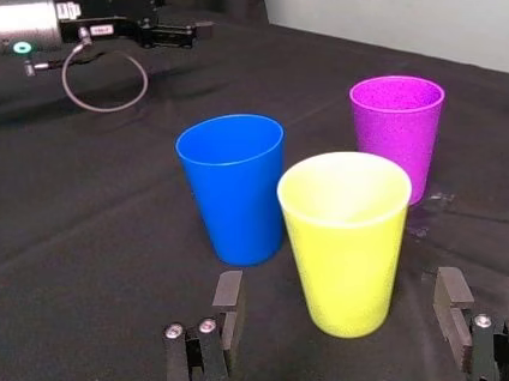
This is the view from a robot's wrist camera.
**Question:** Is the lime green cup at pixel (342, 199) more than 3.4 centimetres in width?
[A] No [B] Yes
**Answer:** B

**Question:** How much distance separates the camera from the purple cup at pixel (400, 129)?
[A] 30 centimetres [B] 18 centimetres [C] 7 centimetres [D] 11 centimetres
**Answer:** A

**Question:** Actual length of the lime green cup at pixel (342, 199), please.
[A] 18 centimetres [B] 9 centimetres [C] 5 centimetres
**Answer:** B

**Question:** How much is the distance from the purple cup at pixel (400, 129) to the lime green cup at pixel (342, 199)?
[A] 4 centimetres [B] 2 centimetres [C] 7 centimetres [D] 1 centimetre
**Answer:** C

